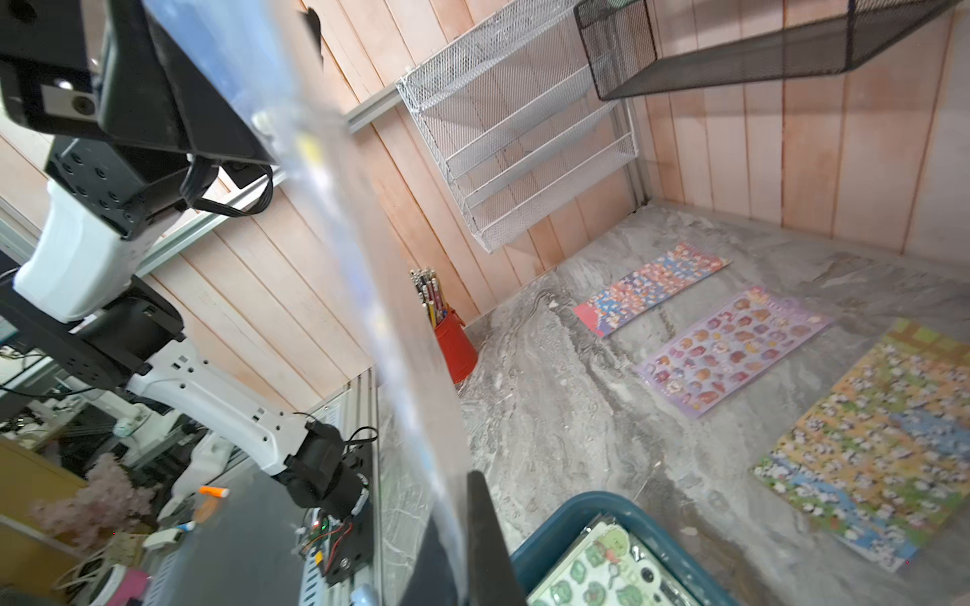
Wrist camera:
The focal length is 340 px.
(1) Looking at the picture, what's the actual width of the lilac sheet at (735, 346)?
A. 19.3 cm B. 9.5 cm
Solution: B
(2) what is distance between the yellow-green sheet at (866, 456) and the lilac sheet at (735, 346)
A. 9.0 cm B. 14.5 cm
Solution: B
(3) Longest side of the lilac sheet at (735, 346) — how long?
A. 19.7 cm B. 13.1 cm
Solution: A
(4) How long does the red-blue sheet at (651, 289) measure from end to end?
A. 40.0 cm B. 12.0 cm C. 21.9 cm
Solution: C
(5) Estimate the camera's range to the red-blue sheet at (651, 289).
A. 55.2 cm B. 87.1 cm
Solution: A
